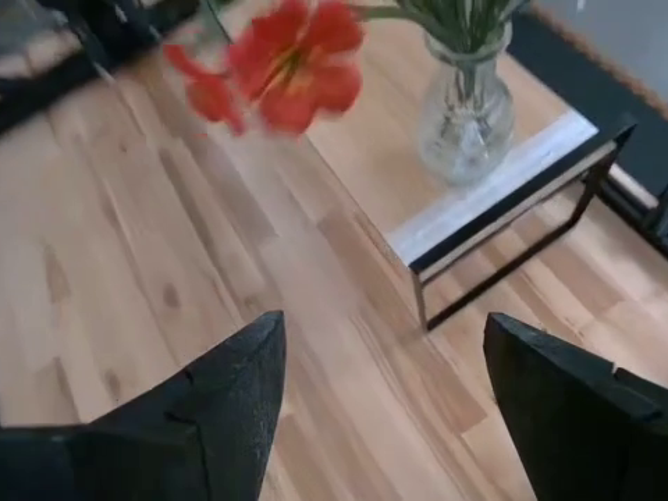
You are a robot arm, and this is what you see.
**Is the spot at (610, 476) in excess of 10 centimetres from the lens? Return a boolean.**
False

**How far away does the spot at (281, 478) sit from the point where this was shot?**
About 45.1 centimetres.

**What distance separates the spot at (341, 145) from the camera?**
About 41.4 centimetres.

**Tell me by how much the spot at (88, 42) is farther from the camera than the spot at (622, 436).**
About 69.2 centimetres.

